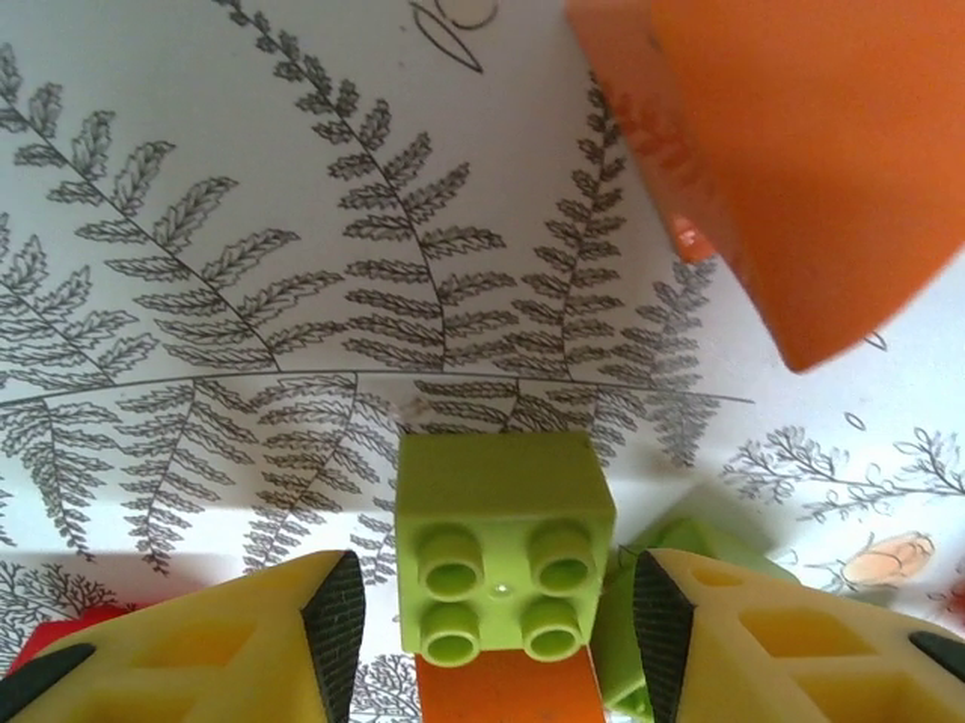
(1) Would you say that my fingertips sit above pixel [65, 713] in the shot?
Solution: Yes
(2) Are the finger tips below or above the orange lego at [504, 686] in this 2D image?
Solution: Above
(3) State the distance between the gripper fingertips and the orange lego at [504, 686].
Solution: 0.026 m
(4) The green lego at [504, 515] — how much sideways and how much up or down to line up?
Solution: Right by 0.001 m, up by 0.017 m
